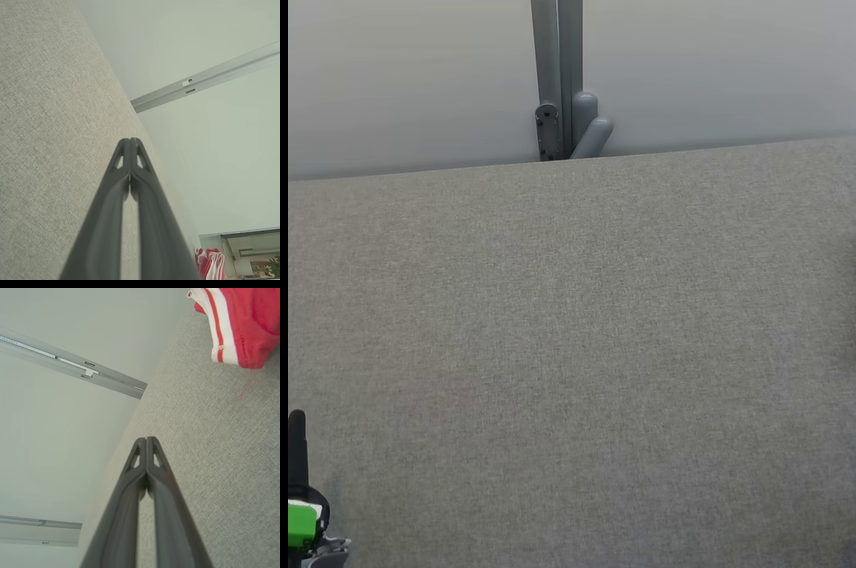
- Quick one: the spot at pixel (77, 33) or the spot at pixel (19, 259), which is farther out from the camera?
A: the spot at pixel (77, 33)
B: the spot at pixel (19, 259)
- A
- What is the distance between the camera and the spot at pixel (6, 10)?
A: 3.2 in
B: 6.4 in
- B
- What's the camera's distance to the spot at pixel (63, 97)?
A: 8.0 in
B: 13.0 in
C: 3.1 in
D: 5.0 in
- A
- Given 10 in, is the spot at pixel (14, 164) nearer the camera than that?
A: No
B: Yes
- B
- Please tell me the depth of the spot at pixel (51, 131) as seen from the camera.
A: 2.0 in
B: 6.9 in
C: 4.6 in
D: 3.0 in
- B
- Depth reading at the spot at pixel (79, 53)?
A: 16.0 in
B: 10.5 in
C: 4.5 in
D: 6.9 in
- B
